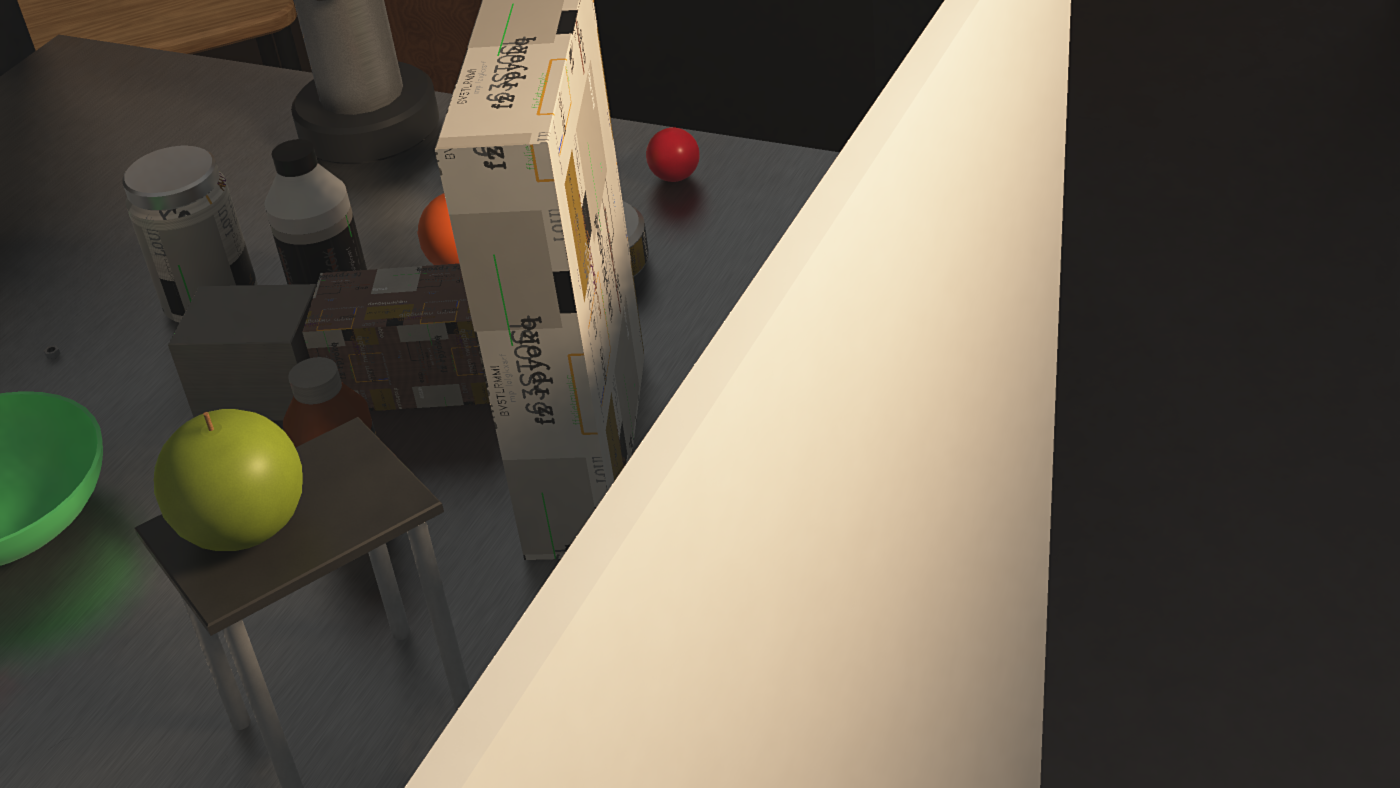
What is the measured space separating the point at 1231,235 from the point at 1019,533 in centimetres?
145.9

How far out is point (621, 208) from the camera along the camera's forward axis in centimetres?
118.1

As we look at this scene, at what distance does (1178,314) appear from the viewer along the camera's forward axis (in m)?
2.662

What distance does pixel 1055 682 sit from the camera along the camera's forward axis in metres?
2.140

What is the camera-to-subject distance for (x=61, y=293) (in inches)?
55.16

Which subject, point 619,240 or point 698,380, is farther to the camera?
point 619,240

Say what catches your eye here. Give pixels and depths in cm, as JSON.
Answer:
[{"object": "box", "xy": [399, 336], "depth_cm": 120.7}, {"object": "bottle", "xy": [310, 216], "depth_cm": 128.4}]

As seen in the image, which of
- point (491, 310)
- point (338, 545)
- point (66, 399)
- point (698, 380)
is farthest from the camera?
point (66, 399)

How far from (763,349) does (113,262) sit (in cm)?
76.4

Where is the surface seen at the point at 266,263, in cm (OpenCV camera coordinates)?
(-33.9, -10.2, 140.7)

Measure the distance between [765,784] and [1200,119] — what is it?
7.670 feet

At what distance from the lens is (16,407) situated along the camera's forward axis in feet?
4.032

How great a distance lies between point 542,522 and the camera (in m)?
1.098

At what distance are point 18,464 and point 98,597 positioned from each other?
0.502ft

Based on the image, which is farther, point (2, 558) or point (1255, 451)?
point (1255, 451)

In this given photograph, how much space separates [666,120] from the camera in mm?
2663

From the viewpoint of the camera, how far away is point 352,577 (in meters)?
1.123

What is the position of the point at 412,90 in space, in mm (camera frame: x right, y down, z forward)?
(-244, -258, 1528)
